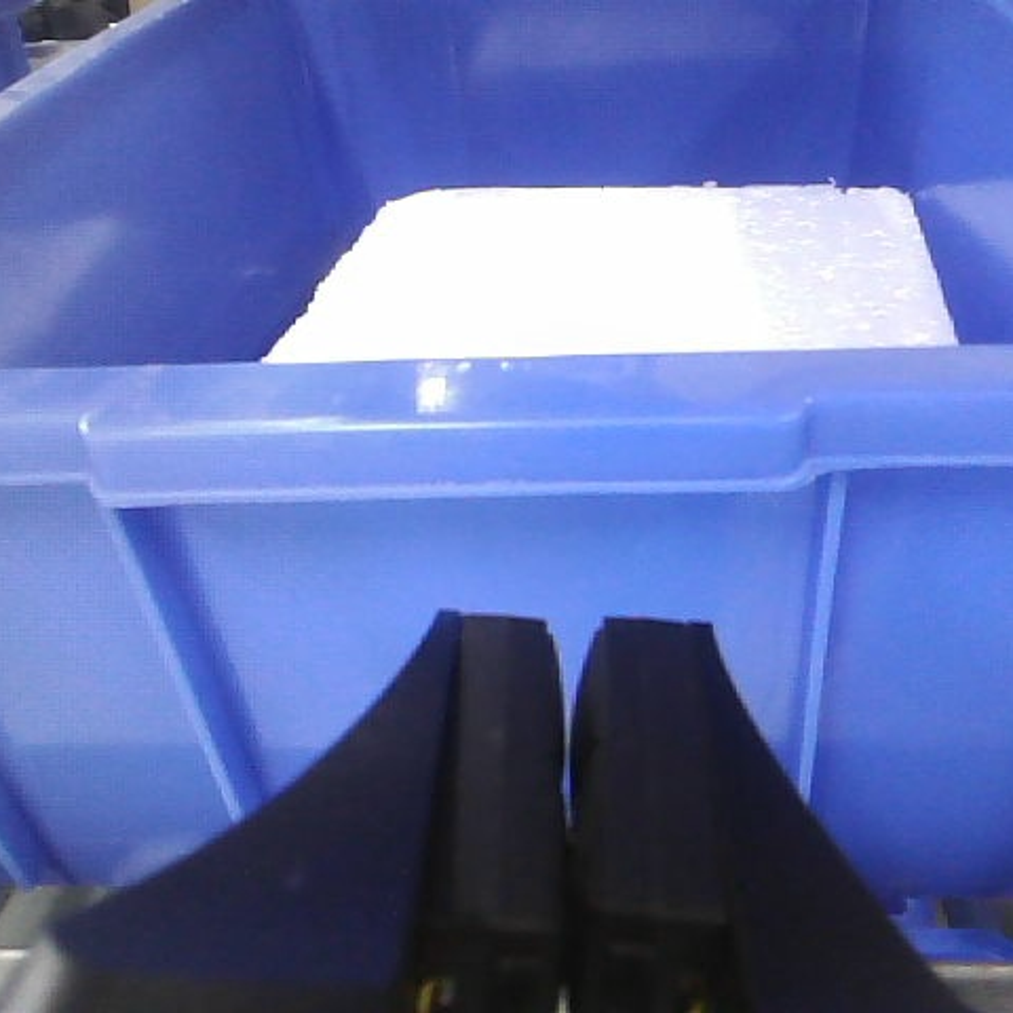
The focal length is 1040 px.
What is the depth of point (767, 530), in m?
0.20
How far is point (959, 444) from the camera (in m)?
0.17
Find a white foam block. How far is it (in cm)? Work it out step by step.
Pixel: (619, 277)
Opposite edges: (326, 277), (931, 261)
Apparent size = sqrt((931 - 326)^2 + (277 - 261)^2) = 605 px
Real size: about 24.4 cm
Depth = focal length * real size / apparent size = 1040 * 24.4 / 605 = 41.9 cm
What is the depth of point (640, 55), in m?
0.58
